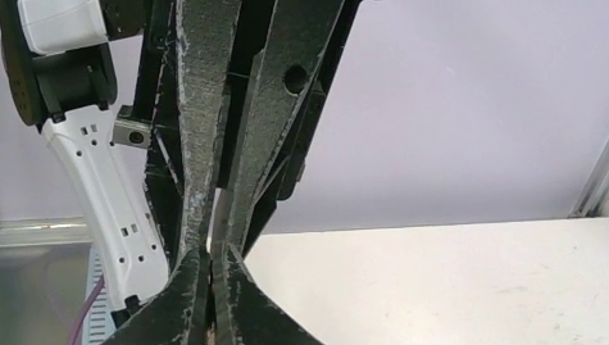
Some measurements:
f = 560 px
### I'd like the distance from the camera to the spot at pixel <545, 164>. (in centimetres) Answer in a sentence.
The spot at pixel <545, 164> appears at a camera distance of 97.2 centimetres.

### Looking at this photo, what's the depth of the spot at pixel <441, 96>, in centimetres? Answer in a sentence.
Seen from the camera, the spot at pixel <441, 96> lies at a depth of 84.2 centimetres.

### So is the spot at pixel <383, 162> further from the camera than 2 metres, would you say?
No

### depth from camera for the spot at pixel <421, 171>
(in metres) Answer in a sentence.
Measured from the camera, the spot at pixel <421, 171> is 0.909 metres away.

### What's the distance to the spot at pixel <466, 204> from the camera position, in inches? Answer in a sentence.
The spot at pixel <466, 204> sits 38.3 inches from the camera.

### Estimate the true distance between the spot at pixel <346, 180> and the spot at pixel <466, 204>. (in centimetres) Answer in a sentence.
The real-world distance between the spot at pixel <346, 180> and the spot at pixel <466, 204> is approximately 22.7 centimetres.

